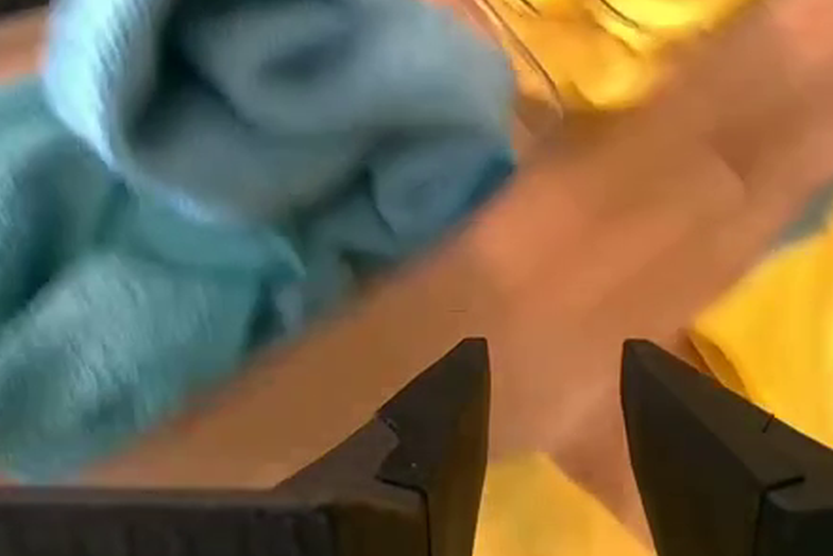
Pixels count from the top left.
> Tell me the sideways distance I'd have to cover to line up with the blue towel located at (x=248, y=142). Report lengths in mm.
84 mm to the left
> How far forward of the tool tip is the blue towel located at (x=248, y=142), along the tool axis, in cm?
7.9 cm
